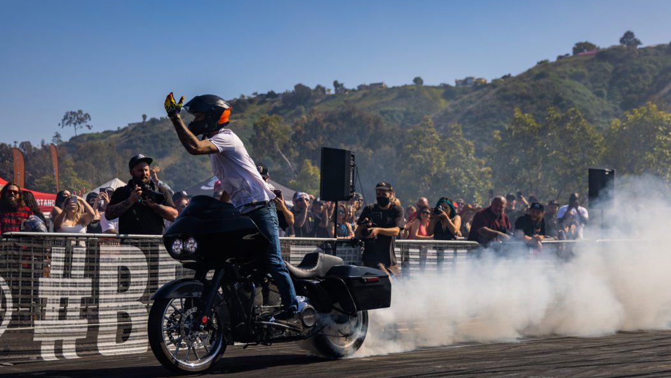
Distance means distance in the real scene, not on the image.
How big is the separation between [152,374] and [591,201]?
427 inches

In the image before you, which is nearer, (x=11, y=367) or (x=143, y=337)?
(x=11, y=367)

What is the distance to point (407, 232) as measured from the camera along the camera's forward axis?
45.5 feet

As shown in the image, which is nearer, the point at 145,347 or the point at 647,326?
the point at 145,347

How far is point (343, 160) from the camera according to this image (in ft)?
35.7

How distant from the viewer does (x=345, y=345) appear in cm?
700

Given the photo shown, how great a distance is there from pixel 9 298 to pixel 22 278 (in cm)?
22

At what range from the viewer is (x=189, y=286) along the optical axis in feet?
18.9

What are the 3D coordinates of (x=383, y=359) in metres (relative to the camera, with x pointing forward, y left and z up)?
(6.84, -0.43, -1.54)

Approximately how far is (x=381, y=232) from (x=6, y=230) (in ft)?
16.5

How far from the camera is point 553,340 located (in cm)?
828

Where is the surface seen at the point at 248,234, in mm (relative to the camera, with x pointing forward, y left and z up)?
(5866, 673, -349)

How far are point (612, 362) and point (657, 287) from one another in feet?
15.8

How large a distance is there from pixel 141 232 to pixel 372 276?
2698 mm

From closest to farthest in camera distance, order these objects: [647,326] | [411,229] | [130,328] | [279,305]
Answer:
[279,305] → [130,328] → [647,326] → [411,229]

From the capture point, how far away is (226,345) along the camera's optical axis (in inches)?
236

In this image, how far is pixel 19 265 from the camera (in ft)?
23.2

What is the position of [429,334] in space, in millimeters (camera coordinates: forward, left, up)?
(8431, -1045, -1617)

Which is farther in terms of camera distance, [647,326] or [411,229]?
[411,229]

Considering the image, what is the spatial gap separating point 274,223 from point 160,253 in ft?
7.96

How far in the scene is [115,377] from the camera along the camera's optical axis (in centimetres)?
584

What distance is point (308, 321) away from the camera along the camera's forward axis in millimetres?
6378

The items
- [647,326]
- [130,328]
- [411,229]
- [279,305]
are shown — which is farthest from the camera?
[411,229]
